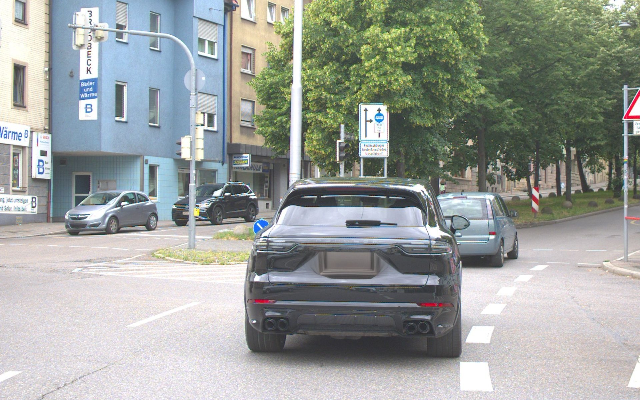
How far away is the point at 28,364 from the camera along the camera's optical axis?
10.1 metres

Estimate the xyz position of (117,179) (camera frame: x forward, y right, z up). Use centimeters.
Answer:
(4879, -857, 71)

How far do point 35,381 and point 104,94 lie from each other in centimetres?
3791

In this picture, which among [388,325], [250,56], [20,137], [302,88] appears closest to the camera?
[388,325]

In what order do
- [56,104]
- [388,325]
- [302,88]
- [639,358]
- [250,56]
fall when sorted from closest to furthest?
[388,325], [639,358], [302,88], [56,104], [250,56]

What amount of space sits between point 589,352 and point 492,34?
99.3 feet

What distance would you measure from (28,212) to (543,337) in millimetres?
34212

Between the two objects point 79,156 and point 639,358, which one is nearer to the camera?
point 639,358

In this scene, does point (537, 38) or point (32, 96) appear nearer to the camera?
point (537, 38)

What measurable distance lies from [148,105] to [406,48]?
58.4 feet

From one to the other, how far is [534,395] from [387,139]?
25.6 meters

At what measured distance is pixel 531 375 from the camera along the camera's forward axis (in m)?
9.79

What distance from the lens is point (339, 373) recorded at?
9.71 metres

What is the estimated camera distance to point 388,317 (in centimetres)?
930

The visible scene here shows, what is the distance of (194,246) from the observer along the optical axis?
31551 mm

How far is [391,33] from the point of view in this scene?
34.2 meters

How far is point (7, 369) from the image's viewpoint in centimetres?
955

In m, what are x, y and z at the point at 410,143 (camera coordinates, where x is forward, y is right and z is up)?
(35.80, 2.91, 1.63)

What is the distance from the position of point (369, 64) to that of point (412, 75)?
11.4 feet

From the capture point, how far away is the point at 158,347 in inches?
442

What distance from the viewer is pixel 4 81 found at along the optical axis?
42282 mm

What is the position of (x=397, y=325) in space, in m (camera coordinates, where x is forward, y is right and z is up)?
(9.36, 0.65, -1.06)
